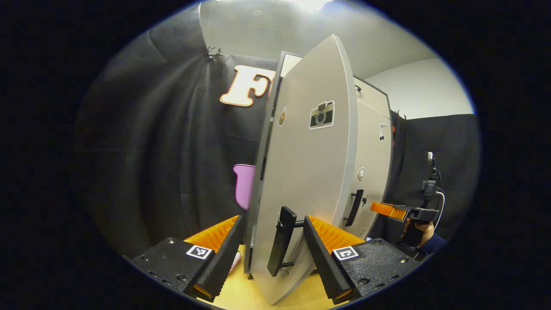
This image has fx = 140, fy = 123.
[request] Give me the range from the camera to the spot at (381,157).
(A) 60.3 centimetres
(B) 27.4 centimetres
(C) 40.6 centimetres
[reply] C
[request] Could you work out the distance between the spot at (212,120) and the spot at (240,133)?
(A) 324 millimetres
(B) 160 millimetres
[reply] B
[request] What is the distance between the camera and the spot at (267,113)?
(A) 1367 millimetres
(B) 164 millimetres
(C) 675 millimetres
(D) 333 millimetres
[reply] D
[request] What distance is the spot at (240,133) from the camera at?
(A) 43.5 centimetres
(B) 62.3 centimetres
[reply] B
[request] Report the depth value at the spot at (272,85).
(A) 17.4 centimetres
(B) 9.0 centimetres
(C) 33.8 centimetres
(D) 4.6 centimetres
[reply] C
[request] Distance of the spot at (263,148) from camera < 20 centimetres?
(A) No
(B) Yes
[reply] A
